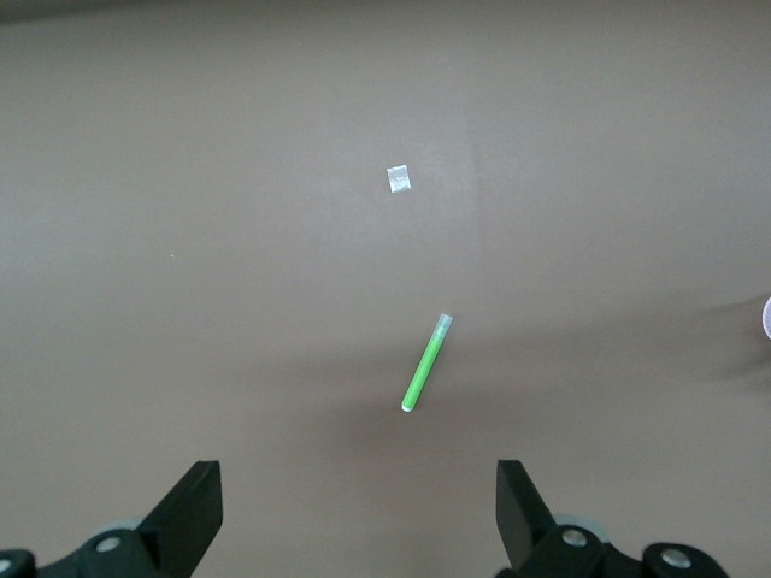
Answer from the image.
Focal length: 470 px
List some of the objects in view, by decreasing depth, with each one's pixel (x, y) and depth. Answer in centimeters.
- green marker: [434, 346]; 56.4 cm
- white tape piece: [399, 180]; 54.8 cm

